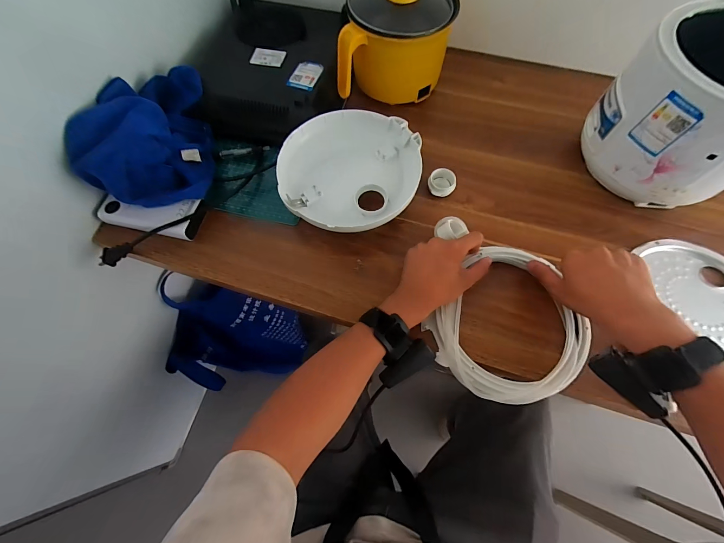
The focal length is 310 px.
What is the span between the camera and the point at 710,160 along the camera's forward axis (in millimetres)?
374

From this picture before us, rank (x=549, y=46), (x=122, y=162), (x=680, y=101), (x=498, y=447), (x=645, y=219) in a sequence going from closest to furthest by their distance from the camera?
(x=680, y=101), (x=122, y=162), (x=645, y=219), (x=498, y=447), (x=549, y=46)

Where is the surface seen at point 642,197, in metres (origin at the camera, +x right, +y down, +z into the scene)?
(0.408, -0.107, 0.457)

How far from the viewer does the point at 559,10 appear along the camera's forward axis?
589 millimetres

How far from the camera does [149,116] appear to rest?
44.2 centimetres

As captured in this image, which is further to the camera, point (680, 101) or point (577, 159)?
point (577, 159)

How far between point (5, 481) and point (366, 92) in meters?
0.88

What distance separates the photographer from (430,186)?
1.601ft

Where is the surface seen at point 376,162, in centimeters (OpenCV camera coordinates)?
(2.3, -16.7, 48.0)

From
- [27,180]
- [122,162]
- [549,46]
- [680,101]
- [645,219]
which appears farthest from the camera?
[549,46]

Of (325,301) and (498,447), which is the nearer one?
(325,301)

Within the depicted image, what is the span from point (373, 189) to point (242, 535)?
403 mm

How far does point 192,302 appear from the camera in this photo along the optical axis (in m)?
0.81

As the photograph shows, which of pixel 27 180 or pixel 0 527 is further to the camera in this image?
pixel 0 527

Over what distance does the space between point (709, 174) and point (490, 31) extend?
50.6 centimetres

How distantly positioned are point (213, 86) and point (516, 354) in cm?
59.5

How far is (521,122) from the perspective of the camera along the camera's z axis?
560mm

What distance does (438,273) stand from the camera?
0.38 metres

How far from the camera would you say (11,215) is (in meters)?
0.29

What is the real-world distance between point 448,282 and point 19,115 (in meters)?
0.50

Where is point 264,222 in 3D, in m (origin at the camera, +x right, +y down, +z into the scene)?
(-0.149, -0.074, 0.482)

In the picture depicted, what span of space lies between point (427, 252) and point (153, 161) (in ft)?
1.35

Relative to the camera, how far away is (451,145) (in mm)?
536
